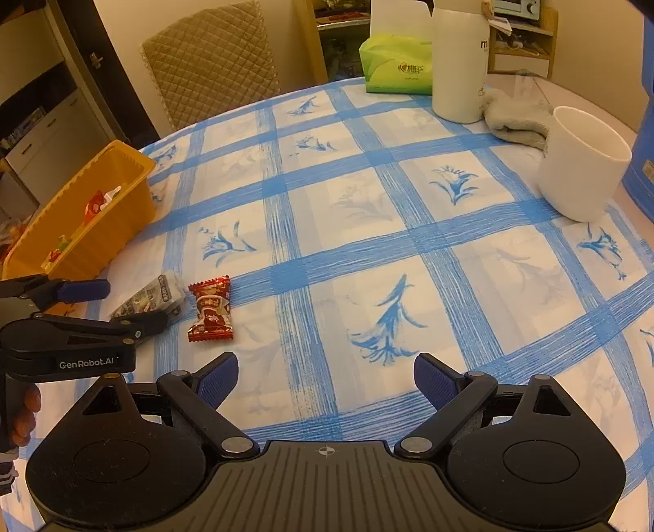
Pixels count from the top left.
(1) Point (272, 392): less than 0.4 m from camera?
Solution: yes
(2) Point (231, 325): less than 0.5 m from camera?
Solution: yes
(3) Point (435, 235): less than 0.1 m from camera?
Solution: no
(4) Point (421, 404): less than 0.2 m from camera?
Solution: yes
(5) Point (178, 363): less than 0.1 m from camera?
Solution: no
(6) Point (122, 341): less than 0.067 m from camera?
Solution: no
